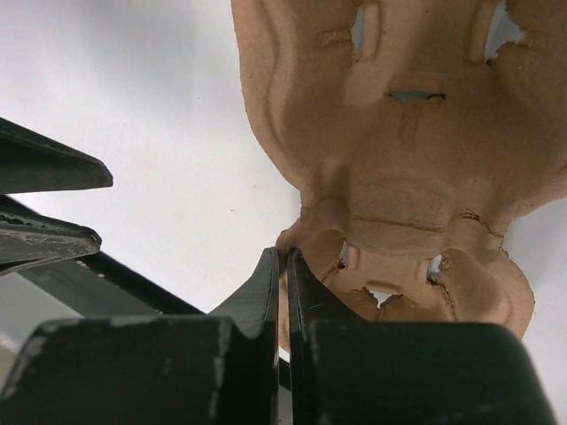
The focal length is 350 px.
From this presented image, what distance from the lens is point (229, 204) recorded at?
22.1cm

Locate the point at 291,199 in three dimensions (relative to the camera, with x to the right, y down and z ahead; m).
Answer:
(0.002, -0.008, 0.197)

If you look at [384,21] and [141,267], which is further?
[141,267]

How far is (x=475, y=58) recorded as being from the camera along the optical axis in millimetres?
113

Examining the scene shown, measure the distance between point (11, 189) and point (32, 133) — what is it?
3.2 centimetres

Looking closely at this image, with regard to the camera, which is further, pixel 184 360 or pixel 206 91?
pixel 206 91

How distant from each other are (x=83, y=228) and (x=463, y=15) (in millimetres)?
144

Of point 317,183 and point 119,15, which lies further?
point 119,15

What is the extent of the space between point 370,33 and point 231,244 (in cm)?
16.6

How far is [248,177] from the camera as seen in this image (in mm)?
202

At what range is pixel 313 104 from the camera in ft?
0.381

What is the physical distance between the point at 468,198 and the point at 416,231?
20 mm

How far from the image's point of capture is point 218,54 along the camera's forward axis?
0.547 feet

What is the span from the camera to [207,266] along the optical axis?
10.61 inches

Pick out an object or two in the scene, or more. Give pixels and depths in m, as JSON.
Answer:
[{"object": "brown pulp carrier tray", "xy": [416, 150], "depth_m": 0.116}]

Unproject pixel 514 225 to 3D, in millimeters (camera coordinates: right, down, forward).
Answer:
(100, 5, 151)

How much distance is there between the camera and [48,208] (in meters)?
0.332

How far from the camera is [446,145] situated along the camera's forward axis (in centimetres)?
11.5
